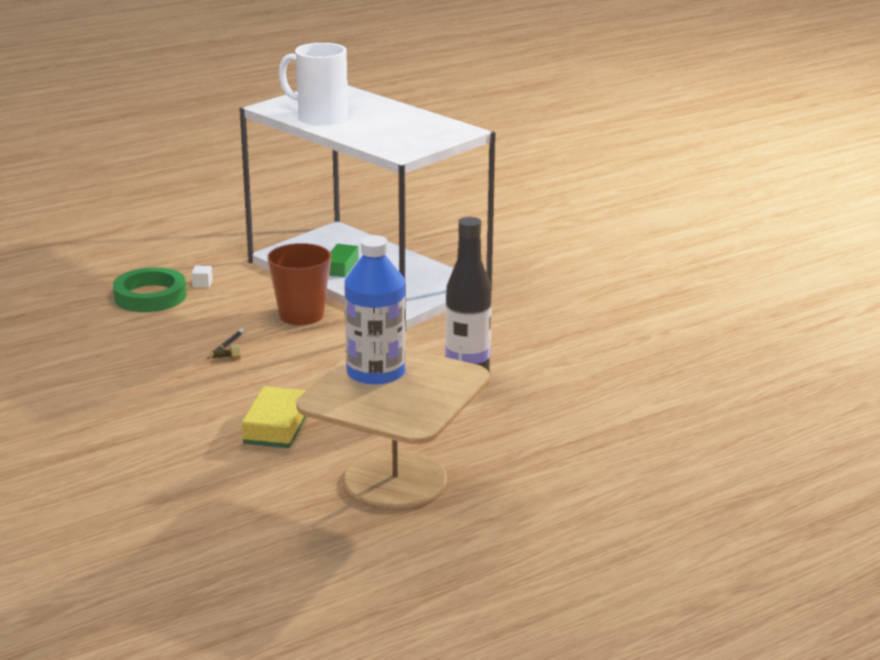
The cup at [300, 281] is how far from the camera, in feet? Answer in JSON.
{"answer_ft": 6.9}
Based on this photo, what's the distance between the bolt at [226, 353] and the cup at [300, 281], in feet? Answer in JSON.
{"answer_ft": 0.5}
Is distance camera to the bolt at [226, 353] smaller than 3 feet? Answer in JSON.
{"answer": false}
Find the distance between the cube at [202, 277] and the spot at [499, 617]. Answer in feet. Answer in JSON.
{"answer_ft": 2.9}
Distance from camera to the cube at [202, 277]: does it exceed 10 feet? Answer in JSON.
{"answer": false}
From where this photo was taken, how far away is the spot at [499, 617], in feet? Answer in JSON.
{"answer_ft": 5.1}
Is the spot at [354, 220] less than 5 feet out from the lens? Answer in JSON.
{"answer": false}
